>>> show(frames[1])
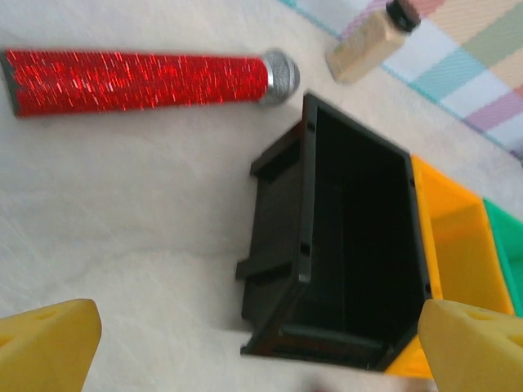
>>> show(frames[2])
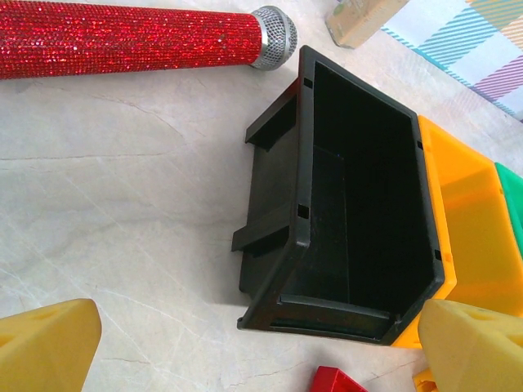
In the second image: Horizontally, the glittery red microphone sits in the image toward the left.
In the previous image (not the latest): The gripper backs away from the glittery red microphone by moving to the right.
